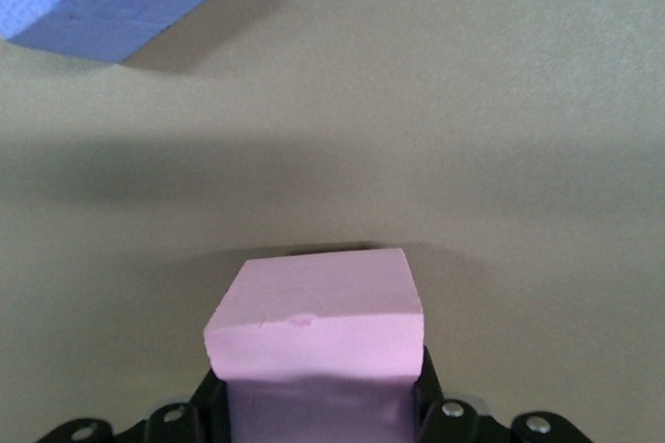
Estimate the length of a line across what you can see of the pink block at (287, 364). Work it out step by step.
Real span ≈ 5.7 cm
Edge pixels: (213, 365), (421, 363)
Span in the image = sqrt((421 - 213)^2 + (365 - 363)^2) = 208 px
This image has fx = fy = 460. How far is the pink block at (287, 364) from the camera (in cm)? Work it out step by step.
Depth = focal length * real span / span in the image = 460 * 5.7 / 208 = 12.6 cm
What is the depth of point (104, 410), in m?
0.224
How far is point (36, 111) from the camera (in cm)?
19.6
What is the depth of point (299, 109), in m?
0.191
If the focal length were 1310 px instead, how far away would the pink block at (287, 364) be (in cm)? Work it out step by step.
Depth = focal length * real span / span in the image = 1310 * 5.7 / 208 = 35.9 cm
